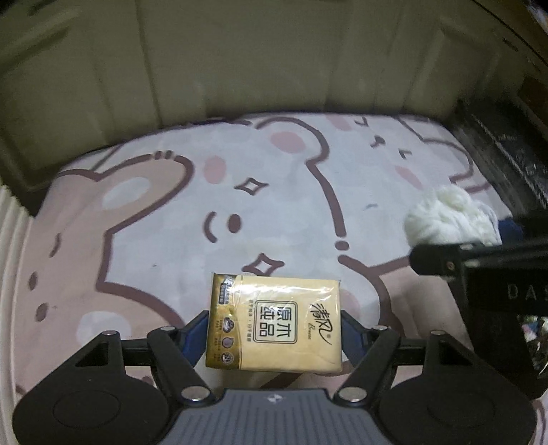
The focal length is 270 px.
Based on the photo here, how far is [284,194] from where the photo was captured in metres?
0.28

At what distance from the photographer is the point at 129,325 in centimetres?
18.9

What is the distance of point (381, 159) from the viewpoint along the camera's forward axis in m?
0.34

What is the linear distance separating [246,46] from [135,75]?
14.4cm

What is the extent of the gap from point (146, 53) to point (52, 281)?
26.5cm

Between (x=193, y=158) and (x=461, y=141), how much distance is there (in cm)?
43.8

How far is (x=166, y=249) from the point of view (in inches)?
9.20

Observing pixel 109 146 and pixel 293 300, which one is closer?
pixel 293 300

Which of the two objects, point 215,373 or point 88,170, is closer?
point 215,373

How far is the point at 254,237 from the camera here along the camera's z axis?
0.25 meters

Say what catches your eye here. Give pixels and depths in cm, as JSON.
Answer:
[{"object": "gold tissue pack", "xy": [274, 325], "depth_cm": 11.6}, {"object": "bear-print mat", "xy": [168, 214], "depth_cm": 25.6}]

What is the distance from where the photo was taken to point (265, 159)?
0.31 meters

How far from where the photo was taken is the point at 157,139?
0.32 m

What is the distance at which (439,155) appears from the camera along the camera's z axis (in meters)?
0.37

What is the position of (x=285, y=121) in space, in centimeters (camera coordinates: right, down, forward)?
(1.6, -14.4, 36.3)

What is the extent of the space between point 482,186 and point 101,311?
53.2cm

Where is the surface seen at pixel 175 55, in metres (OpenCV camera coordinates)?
(-0.115, -0.199, 0.254)

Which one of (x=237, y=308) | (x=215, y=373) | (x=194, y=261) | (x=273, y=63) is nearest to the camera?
(x=237, y=308)
